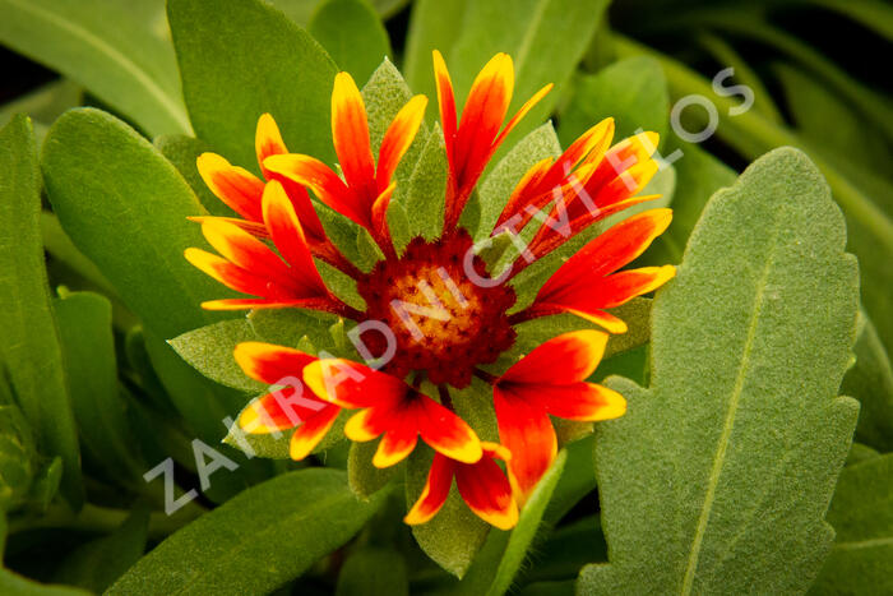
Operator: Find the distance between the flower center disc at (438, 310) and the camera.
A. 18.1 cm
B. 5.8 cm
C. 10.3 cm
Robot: A
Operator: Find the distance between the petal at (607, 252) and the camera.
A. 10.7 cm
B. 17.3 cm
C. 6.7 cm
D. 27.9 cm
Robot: B
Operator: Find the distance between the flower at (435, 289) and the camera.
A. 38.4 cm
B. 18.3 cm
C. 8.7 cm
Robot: B
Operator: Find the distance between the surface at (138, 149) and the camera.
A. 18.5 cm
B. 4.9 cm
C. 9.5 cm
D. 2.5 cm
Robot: A
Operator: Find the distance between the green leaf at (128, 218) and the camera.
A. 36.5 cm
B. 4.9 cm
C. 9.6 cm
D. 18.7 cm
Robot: D
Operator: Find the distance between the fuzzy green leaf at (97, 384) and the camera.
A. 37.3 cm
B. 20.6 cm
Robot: B
